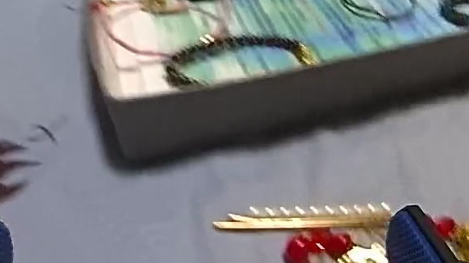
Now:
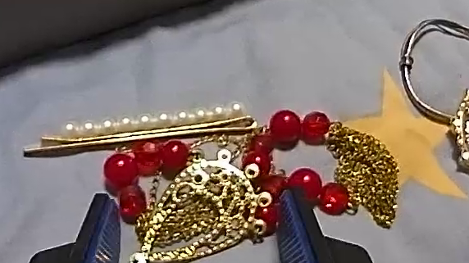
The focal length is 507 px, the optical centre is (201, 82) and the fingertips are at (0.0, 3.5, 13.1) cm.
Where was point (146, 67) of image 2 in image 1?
[315, 166]
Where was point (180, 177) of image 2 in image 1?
[341, 260]
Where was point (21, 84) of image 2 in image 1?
[208, 168]
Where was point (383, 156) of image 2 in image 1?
out of view
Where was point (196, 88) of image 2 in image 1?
[354, 188]
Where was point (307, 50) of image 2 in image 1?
[443, 164]
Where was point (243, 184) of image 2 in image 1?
out of view
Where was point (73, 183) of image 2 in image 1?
[254, 256]
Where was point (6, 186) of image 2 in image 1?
[196, 251]
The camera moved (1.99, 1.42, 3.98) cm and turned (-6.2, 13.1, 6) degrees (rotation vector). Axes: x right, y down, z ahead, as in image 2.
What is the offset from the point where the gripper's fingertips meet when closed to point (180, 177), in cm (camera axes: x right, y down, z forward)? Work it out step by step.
Same point in image 1: (341, 260)
Lens distortion: too large to triangulate
Depth ~ 13.1 cm
Right of the camera = (x - centre x) * depth / focal length = (180 - 201) * 13.1 / 507 = -0.5 cm
Down from the camera = (y - centre y) * depth / focal length = (177 - 82) * 13.1 / 507 = 2.5 cm
From the fingertips = (right, down, depth) - fingertips = (-0.5, 2.5, 13.1) - (0.0, 3.5, 13.1) = (-0.5, -1.0, 0.0) cm
Between the fingers? yes
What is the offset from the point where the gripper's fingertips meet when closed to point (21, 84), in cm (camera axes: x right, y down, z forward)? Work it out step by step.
Same point in image 1: (208, 168)
Lens distortion: too large to triangulate
Depth ~ 16.2 cm
Right of the camera ~ -6.0 cm
Down from the camera ~ 0.1 cm
From the fingertips = (right, down, depth) - fingertips = (-6.0, 0.1, 16.2) - (0.0, 3.5, 13.1) = (-6.0, -3.4, 3.1) cm
Between the fingers? no
